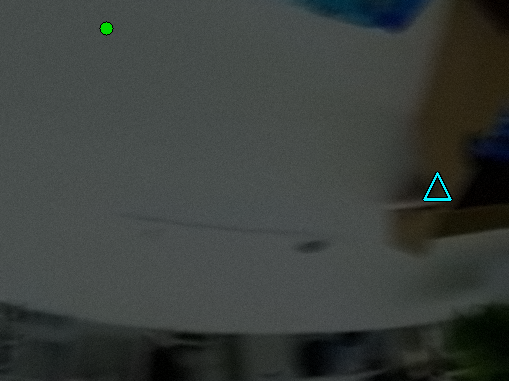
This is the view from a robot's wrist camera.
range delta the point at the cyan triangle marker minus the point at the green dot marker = 4.1cm.
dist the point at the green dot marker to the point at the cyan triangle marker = 26.4cm.
